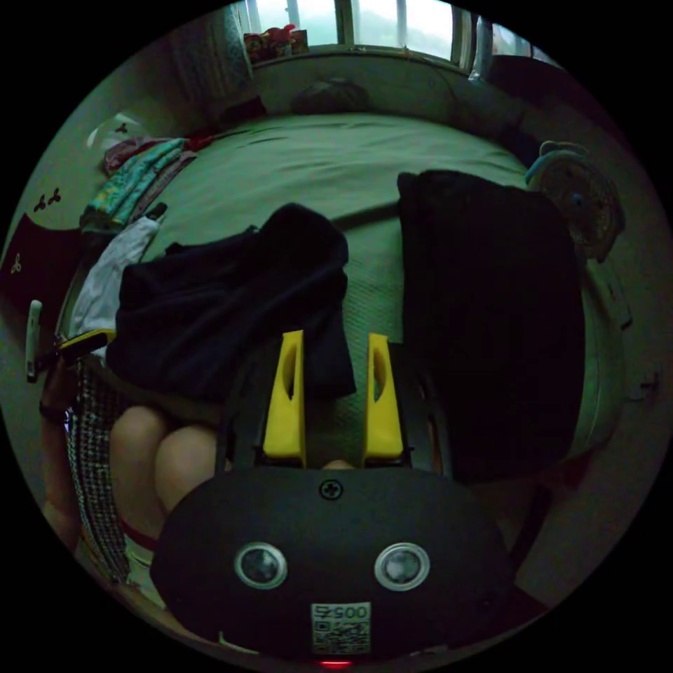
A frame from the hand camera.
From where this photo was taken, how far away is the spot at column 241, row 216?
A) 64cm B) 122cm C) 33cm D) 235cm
C
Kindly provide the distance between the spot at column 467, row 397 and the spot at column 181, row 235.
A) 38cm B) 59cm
B
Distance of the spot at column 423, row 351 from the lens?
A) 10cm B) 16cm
B
